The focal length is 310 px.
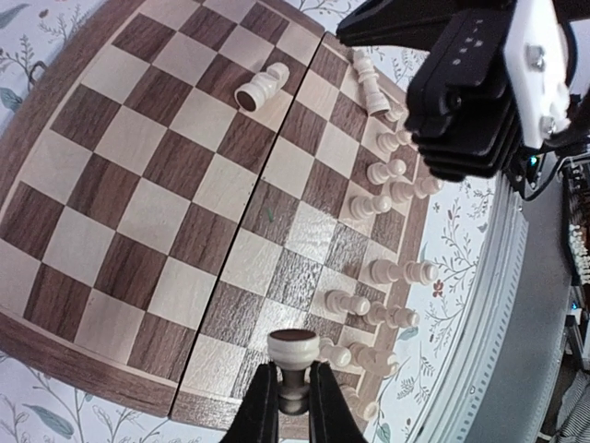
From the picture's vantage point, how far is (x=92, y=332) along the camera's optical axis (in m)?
0.125

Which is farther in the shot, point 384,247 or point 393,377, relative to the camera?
point 393,377

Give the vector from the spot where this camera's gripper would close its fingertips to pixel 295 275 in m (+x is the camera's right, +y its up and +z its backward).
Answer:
(0.001, 0.018, -0.088)

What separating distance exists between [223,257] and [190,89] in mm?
98

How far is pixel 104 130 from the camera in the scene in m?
0.140

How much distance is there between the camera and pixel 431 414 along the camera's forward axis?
0.264 m

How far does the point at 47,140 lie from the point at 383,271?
216mm

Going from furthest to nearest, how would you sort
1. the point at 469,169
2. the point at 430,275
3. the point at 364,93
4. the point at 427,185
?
the point at 364,93 → the point at 427,185 → the point at 430,275 → the point at 469,169

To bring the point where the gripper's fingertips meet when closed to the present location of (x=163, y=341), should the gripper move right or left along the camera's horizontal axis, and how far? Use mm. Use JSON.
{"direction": "left", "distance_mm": 65}

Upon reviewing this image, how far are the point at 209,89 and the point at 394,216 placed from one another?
15.5 centimetres

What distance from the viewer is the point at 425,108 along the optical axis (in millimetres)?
65

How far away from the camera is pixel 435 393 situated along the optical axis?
0.268m

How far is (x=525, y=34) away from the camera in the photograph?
0.049m

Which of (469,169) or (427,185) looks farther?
(427,185)

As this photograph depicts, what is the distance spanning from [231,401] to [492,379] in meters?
0.368

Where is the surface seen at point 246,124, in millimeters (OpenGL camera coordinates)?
(-27, 54, -178)

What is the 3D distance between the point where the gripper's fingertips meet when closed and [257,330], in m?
0.076

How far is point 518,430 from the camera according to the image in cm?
38.2

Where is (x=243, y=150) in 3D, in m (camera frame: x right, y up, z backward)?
(-0.028, 0.038, -0.175)

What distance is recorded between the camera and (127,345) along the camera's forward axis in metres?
0.133

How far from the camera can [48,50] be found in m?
0.143

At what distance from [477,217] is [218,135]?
31.4 centimetres

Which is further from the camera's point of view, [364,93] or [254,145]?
[364,93]

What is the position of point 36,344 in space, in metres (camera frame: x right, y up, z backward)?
(-0.126, -0.063, -0.110)

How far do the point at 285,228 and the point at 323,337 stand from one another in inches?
2.83

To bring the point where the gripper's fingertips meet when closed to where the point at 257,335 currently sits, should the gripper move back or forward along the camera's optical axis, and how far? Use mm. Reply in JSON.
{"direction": "forward", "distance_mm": 72}

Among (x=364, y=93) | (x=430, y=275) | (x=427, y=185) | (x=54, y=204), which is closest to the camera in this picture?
(x=54, y=204)
